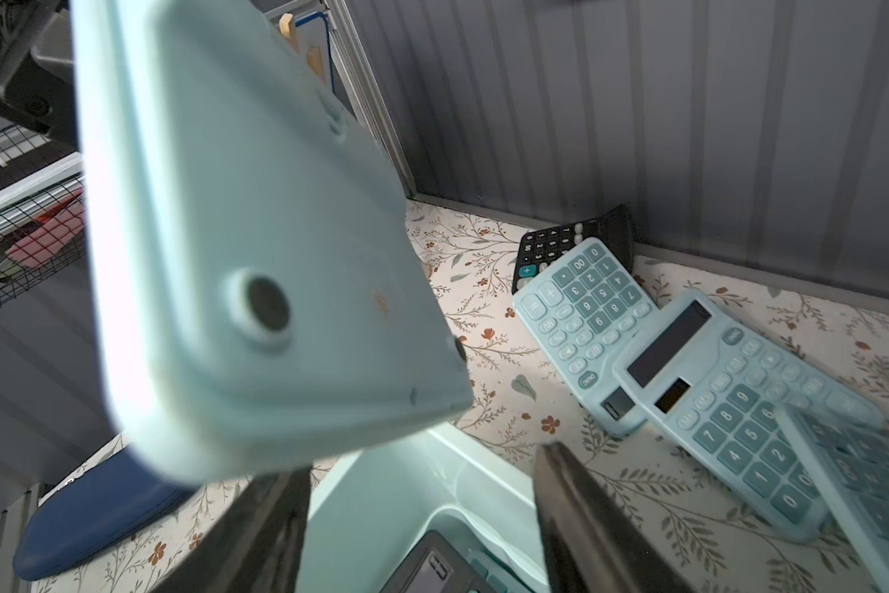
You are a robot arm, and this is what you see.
> How far sideways must you move the gripper to be aligned with the blue calculator near 707,378? (in cm) Roughly is fine.
Right 23 cm.
> How much further along its pointing direction must the tool tip go to reach the level of the blue calculator near 707,378? (in cm) Roughly is fine.
18 cm.
